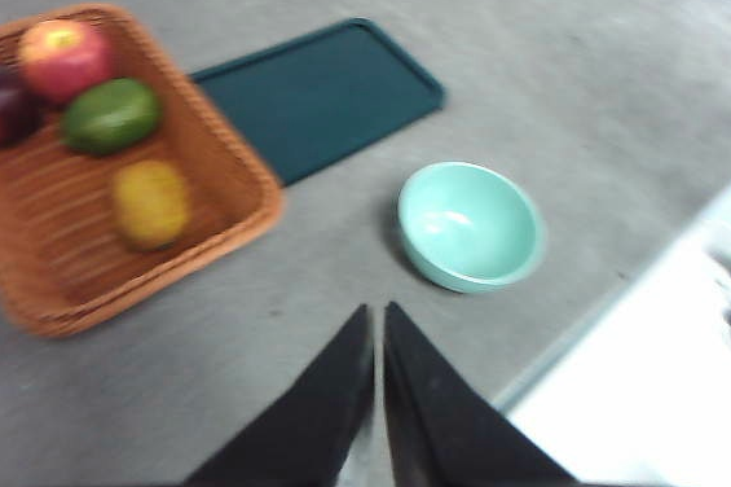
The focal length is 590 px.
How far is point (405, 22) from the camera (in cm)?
72.9
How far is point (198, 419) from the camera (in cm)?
40.1
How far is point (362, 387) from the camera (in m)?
0.096
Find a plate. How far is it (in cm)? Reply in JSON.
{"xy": [320, 97], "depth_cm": 61.3}
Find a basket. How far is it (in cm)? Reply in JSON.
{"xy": [34, 271], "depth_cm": 41.8}
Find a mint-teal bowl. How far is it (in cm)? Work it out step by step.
Location: (470, 227)
Edge pixels: (397, 227), (542, 227)
Apparent span = 542 - 397 = 145 px
Actual span: about 12.0 cm
Depth = focal length * actual span / apparent span = 590 * 12.0 / 145 = 48.8 cm
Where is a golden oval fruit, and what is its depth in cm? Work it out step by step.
Location: (152, 202)
Edge pixels: (146, 161), (159, 248)
Apparent span = sqrt((159 - 146)^2 + (248 - 161)^2) = 88 px
Actual span: about 6.8 cm
Depth = focal length * actual span / apparent span = 590 * 6.8 / 88 = 45.6 cm
